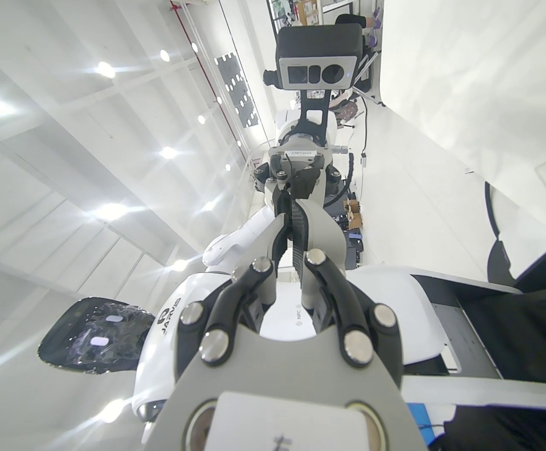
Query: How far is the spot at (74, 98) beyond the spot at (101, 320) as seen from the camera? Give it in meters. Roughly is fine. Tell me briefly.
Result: 3.1 m behind.
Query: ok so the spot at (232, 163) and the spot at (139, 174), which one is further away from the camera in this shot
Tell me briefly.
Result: the spot at (232, 163)
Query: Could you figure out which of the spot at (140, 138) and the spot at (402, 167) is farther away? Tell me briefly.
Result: My answer is the spot at (140, 138).
